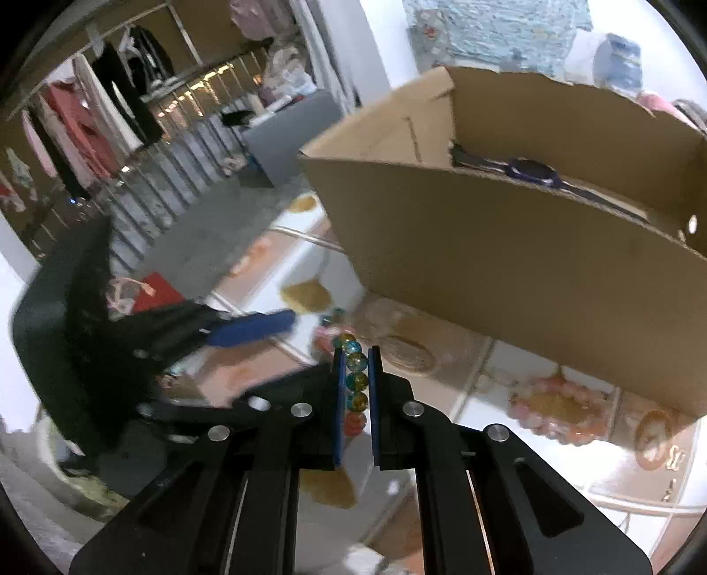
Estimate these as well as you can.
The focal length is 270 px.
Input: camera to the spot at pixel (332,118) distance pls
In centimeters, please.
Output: 134.9
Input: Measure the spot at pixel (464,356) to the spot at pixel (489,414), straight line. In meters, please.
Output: 0.040
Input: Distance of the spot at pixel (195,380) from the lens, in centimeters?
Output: 21.0
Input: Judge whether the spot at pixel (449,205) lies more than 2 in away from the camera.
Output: Yes.
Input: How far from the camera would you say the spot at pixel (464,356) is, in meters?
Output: 0.158
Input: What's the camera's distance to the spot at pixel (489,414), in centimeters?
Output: 13.2
